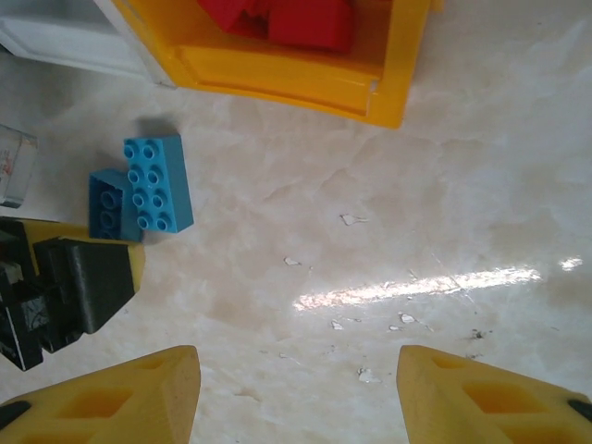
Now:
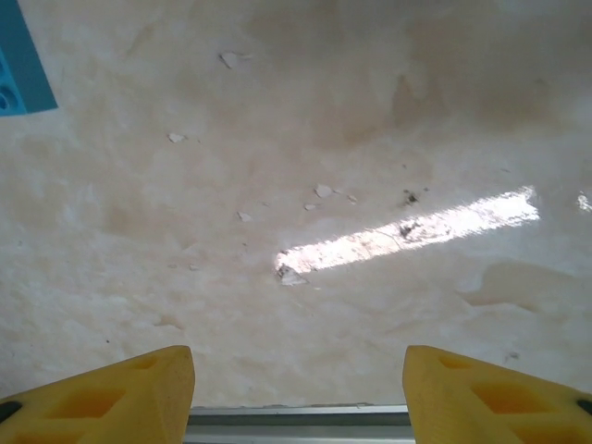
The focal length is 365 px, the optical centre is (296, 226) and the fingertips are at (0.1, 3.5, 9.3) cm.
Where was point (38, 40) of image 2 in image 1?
[191, 177]
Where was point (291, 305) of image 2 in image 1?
[364, 397]
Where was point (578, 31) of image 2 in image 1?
out of view
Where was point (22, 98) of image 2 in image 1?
[176, 221]
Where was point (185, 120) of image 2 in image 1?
[301, 251]
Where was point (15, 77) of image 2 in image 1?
[174, 205]
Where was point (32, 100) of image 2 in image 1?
[181, 221]
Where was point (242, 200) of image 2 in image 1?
[338, 314]
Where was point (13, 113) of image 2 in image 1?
[166, 231]
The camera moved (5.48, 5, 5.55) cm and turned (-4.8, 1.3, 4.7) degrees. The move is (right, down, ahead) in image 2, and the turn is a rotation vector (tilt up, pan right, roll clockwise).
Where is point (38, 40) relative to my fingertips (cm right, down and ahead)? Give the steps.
Match in image 1: (191, 177)
Lens distortion: small
With the camera's turn undone = (191, 177) rotated by (4.8, -1.3, -4.7) degrees = (175, 154)
Parallax in x = 175 - 38 = 137 px
Pixels from centre = 175 - 296 = -121 px
Depth = (focal length · move right - pixels from centre · move ahead) / parallax = (365 · 5.48 - (-121) · 5.55) / 137 = (2000.2 - (-671.55)) / 137 = 2671.75 / 137 = 19.5 cm
Right of the camera ≈ -14.0 cm
Down from the camera ≈ -10.1 cm
From the fingertips = (right, down, depth) - fingertips = (-14.0, -10.1, 19.5) - (0.1, 3.5, 9.3) = (-14.1, -13.6, 10.2) cm
Between the fingers? no
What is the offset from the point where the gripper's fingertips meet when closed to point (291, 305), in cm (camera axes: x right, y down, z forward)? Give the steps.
Match in image 1: (364, 397)
Lens distortion: small
With the camera's turn undone = (364, 397) rotated by (4.8, -1.3, -4.7) degrees = (365, 355)
Parallax in x = 365 - 291 = 74 px
Pixels from centre = 365 - 296 = 69 px
Depth = (focal length · move right - pixels from centre · move ahead) / parallax = (365 · 5.48 - 69 · 5.55) / 74 = (2000.2 - 382.95) / 74 = 1617.25 / 74 = 21.9 cm
Right of the camera = (x - centre x) · depth / focal length = (291 - 296) · 21.9 / 365 = -0.3 cm
Down from the camera = (y - centre y) · depth / focal length = (305 - 226) · 21.9 / 365 = 4.7 cm
From the fingertips = (right, down, depth) - fingertips = (-0.3, 4.7, 21.9) - (0.1, 3.5, 9.3) = (-0.4, 1.2, 12.6) cm
Between the fingers? no
